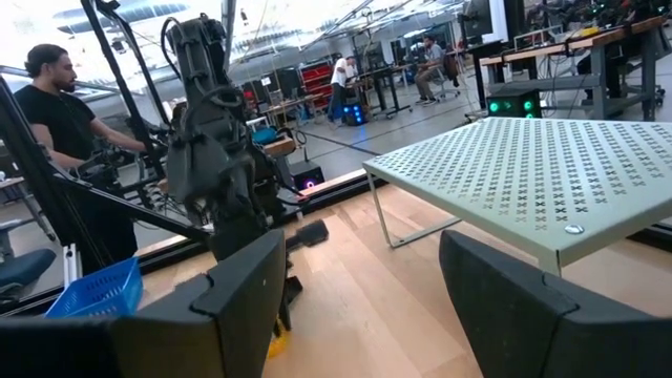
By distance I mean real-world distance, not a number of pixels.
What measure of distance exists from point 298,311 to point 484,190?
271 millimetres

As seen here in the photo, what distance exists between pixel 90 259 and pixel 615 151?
81.2 centimetres

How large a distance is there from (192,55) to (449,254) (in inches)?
14.81

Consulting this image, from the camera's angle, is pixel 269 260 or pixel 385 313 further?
pixel 385 313

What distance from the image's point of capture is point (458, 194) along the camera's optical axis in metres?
0.292

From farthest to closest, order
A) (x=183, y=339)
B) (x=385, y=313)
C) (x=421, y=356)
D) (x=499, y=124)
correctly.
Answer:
(x=499, y=124) > (x=385, y=313) > (x=421, y=356) > (x=183, y=339)

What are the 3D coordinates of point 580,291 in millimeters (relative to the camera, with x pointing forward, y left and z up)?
(65, -47, -20)

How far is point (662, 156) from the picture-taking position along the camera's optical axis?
24.9 cm

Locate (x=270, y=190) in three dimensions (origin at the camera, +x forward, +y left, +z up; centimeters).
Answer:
(71.2, 13.4, -0.8)

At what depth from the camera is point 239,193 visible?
1.118ft

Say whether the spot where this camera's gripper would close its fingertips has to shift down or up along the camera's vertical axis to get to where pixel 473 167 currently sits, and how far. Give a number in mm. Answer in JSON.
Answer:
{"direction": "up", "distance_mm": 38}

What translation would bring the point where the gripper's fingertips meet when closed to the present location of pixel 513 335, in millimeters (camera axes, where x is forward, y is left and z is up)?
(-39, -27, -12)

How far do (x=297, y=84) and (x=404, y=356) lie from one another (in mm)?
4915

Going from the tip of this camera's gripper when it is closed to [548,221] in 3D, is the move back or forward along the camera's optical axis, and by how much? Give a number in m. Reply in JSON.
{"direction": "forward", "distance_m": 0.106}

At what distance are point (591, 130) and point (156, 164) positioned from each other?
6.859ft

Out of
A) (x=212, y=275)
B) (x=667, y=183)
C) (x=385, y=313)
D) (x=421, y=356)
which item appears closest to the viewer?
(x=212, y=275)

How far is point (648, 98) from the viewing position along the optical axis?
285.5 centimetres

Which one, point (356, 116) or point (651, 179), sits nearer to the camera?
point (651, 179)

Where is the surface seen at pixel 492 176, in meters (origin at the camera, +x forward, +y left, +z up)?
(0.307, -0.143, 0.009)

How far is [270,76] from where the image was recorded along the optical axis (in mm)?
4778

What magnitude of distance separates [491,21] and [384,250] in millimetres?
3645

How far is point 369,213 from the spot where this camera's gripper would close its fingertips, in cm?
54.9

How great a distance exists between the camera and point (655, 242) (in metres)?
0.356

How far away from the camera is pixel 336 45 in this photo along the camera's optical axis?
500.9 centimetres

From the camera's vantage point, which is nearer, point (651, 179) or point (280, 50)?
point (651, 179)

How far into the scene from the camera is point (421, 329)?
340 mm

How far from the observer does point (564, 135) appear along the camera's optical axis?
349mm
